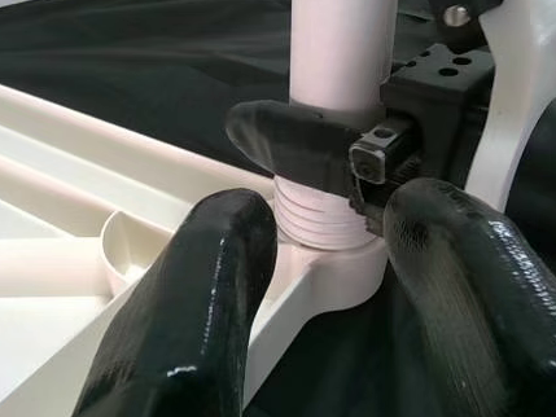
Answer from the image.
[request] What's the distance to point [368, 399] from the camera position?
[reply] 8.7 in
[request] Which of point [29, 25] and point [351, 117] is the camera farther from?
[reply] point [29, 25]
[request] Is point [526, 277] nearer the camera than point [469, 14], or is it the reverse?
[reply] point [526, 277]
